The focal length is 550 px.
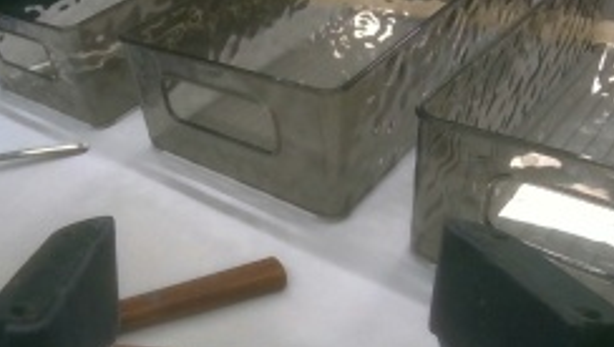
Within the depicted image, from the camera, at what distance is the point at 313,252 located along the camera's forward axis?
0.272 meters

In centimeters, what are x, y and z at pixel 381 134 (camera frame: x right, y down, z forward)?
(3.7, -1.9, 29.3)

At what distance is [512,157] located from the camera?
20.8 centimetres

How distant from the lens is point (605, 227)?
27.4 cm

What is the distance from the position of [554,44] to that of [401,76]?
0.115m

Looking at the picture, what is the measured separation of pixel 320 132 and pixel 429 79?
92 mm

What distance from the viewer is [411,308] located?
0.794 feet

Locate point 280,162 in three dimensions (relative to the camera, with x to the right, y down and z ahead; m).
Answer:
(-0.014, -0.005, 0.286)

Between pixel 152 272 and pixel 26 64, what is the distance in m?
0.244

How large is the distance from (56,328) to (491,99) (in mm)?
261

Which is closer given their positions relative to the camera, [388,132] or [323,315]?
[323,315]

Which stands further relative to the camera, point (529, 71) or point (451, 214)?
point (529, 71)

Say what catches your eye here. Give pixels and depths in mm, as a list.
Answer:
- knives [197, 292]: 240 mm

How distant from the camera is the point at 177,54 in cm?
28.7

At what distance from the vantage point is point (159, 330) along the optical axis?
0.235 m

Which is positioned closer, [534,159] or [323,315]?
[534,159]

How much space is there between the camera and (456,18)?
0.323 meters

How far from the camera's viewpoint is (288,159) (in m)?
0.281
